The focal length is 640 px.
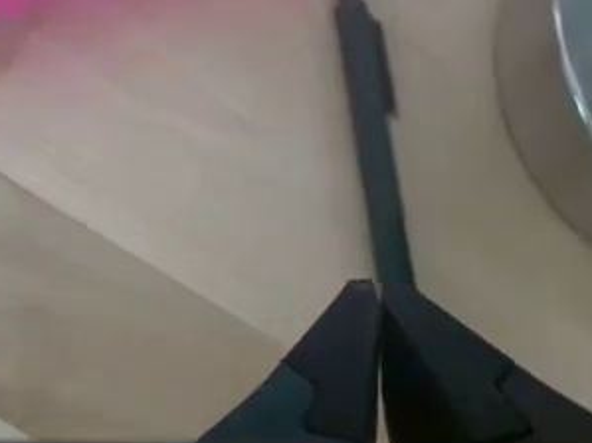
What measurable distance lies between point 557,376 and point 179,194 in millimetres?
113

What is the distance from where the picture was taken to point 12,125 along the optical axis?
6.47 inches

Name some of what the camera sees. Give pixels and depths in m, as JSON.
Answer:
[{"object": "black pen", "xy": [369, 137], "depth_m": 0.174}]

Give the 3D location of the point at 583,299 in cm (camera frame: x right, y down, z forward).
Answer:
(8.1, 2.2, 17.8)

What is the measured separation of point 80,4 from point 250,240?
7.8cm

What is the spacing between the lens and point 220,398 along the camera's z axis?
0.161 metres

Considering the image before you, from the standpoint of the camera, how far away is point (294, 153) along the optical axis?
0.173 metres

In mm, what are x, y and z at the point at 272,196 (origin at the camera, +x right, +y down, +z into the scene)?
(-6, -7, 171)

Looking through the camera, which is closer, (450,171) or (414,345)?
(414,345)

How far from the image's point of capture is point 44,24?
170 mm

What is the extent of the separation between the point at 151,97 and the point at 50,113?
26 mm

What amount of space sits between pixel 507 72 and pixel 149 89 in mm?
102

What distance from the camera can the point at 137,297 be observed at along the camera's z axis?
162 mm

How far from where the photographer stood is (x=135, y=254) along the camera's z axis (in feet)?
0.536

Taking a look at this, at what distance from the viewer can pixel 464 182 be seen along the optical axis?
17.9 centimetres

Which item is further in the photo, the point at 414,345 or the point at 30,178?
the point at 30,178

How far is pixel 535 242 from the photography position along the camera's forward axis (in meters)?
0.178
